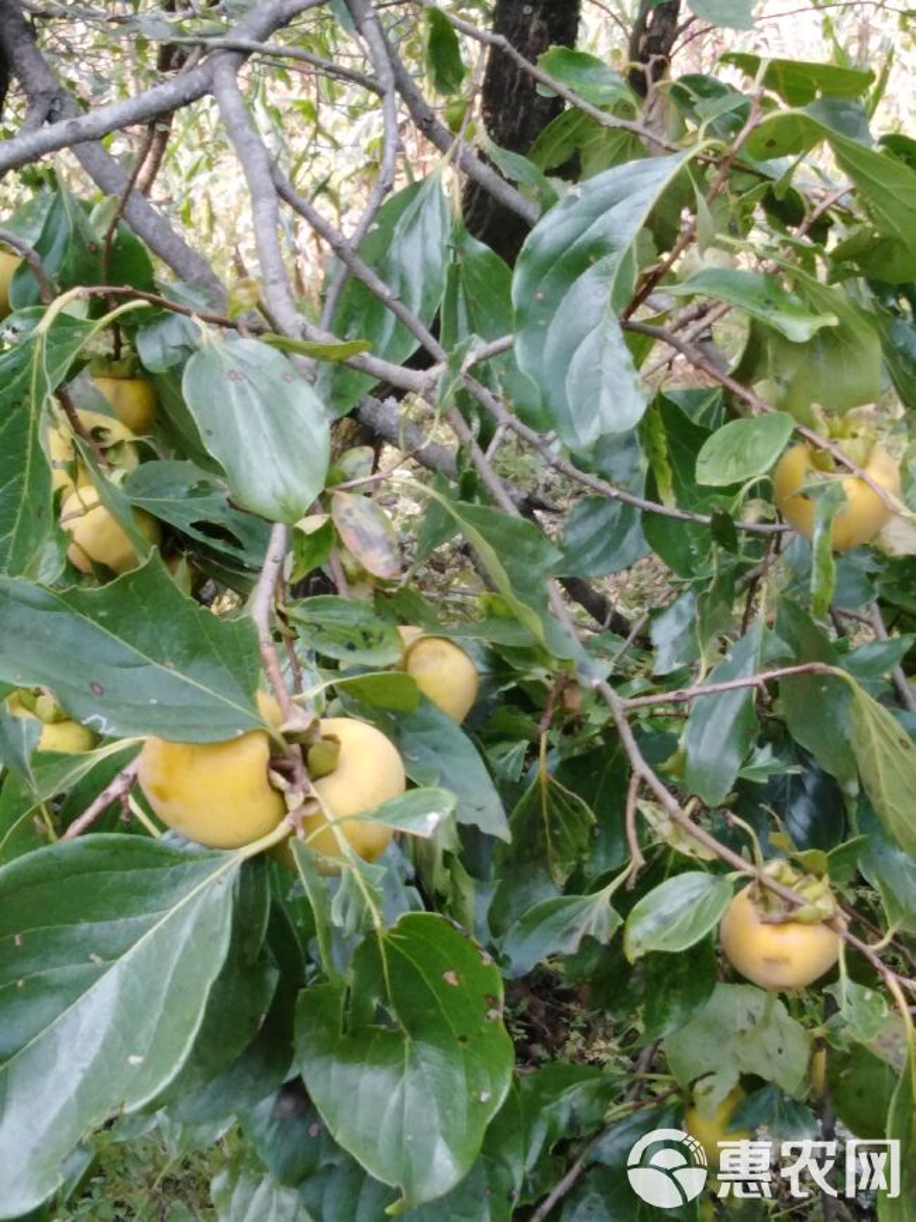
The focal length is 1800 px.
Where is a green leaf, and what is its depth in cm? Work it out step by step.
Location: (585, 300)
Edge pixels: (565, 441), (608, 171)
Size in pixels = sqrt((608 - 565)^2 + (441 - 171)^2) = 273 px
Real size ≈ 13.7 cm
Distance from the camera = focal length * real size / size in pixels = 1800 * 13.7 / 273 = 90.3 cm
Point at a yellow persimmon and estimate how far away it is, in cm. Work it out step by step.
Location: (216, 785)
Edge pixels: (144, 792), (269, 780)
Size in pixels = sqrt((269 - 144)^2 + (792 - 780)^2) = 126 px
Real size ≈ 5.1 cm
Distance from the camera = focal length * real size / size in pixels = 1800 * 5.1 / 126 = 72.9 cm
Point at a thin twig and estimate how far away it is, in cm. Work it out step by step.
Location: (729, 685)
Edge pixels: (624, 705), (833, 668)
Size in pixels = sqrt((833 - 624)^2 + (705 - 668)^2) = 212 px
Real size ≈ 10.8 cm
Distance from the camera = focal length * real size / size in pixels = 1800 * 10.8 / 212 = 91.7 cm
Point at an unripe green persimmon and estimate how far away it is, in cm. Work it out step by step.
Location: (57, 730)
Edge pixels: (7, 705), (90, 749)
Size in pixels = sqrt((90 - 7)^2 + (749 - 705)^2) = 94 px
Real size ≈ 4.8 cm
Distance from the camera = focal length * real size / size in pixels = 1800 * 4.8 / 94 = 91.9 cm
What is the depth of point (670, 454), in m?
1.06
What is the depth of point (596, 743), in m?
1.11
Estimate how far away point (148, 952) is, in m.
0.73
